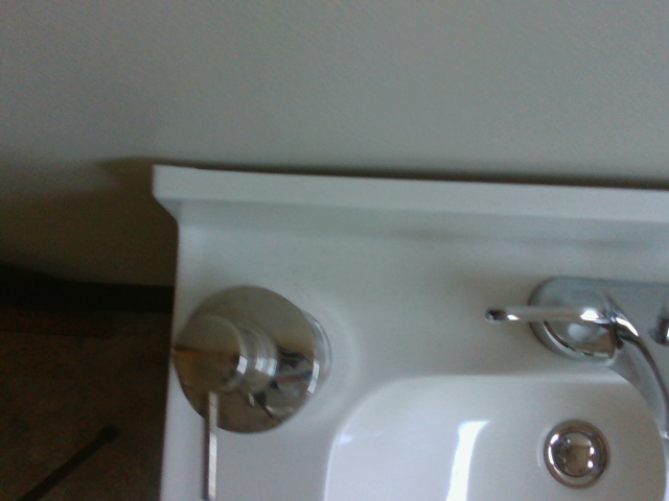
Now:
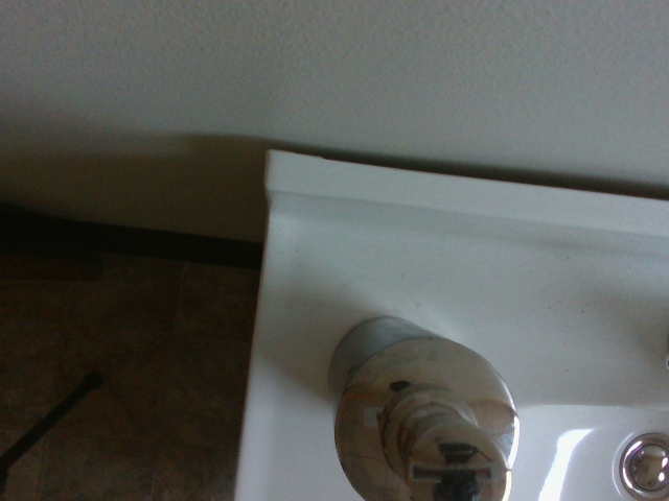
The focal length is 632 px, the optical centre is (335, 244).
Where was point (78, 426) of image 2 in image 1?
[96, 479]
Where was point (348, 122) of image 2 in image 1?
[204, 138]
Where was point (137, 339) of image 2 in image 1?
[148, 392]
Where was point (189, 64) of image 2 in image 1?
[61, 99]
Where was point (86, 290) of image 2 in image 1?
[100, 348]
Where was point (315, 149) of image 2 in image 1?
[201, 168]
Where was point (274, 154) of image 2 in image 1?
[157, 168]
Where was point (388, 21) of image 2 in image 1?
[163, 50]
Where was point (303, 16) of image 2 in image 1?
[108, 52]
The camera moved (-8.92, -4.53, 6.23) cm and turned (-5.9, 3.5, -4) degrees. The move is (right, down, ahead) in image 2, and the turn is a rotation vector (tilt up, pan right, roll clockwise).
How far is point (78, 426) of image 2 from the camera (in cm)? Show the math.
Match in image 1: (96, 479)
Lens distortion: small
With the camera's turn undone = (96, 479) rotated by (5.9, -3.5, 4) degrees = (45, 394)
Shift in x = 45 - 78 = -33 px
Pixels from centre = 45 - 335 = -290 px
Depth = (focal length × move right - pixels from centre × move ahead) / shift = (632 × (-8.92) - (-290) × 6.23) / (-33) = (-5637.44 - (-1806.7)) / (-33) = -3830.74 / (-33) = 116.1 cm
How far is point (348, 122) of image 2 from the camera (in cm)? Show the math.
Match in image 1: (204, 138)
Lens distortion: small
With the camera's turn undone = (204, 138) rotated by (5.9, -3.5, 4) degrees = (170, 57)
Shift in x = 170 - 348 = -178 px
Pixels from centre = 170 - 335 = -165 px
Depth = (focal length × move right - pixels from centre × move ahead) / shift = (632 × (-8.92) - (-165) × 6.23) / (-178) = (-5637.44 - (-1027.95)) / (-178) = -4609.49 / (-178) = 25.9 cm
